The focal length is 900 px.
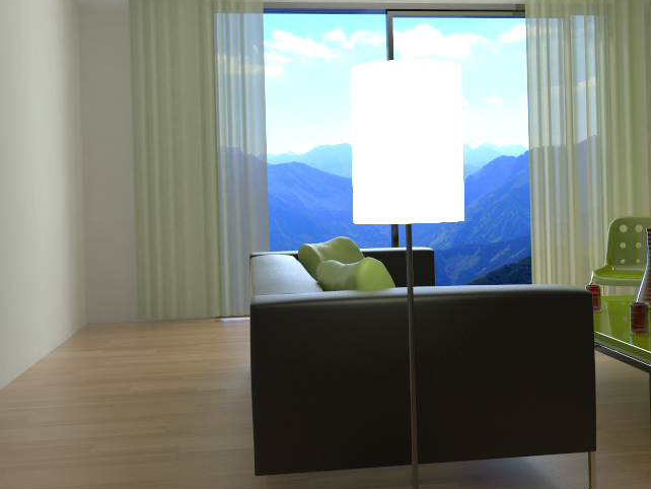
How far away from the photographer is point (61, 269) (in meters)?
6.17

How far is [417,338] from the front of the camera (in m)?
2.57

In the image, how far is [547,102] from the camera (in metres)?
7.16

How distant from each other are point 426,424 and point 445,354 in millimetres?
207

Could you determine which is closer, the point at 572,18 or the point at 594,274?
the point at 594,274

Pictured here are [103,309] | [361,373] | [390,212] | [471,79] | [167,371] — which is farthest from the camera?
[471,79]

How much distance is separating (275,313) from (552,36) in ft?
17.7

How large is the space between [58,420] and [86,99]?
3642mm

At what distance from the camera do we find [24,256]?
5199mm

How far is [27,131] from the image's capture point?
17.4 feet

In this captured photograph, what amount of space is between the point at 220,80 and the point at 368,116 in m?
4.92

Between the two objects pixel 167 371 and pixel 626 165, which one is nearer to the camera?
pixel 167 371

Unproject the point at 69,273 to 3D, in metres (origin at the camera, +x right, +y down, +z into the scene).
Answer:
(-1.78, 0.20, 6.44)

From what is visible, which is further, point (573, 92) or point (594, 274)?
point (573, 92)

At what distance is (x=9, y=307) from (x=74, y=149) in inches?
83.0

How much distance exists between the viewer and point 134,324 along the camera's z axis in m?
6.98

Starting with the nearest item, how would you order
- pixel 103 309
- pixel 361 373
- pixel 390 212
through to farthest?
1. pixel 390 212
2. pixel 361 373
3. pixel 103 309

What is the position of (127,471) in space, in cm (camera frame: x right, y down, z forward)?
(-67, 77, 317)

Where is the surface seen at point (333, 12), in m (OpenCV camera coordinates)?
(0.06, -1.89, 7.27)

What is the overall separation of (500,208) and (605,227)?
6.04 m

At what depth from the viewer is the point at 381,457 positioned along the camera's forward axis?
8.50 feet

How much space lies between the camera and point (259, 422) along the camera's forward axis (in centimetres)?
255

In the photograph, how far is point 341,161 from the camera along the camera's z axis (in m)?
13.4
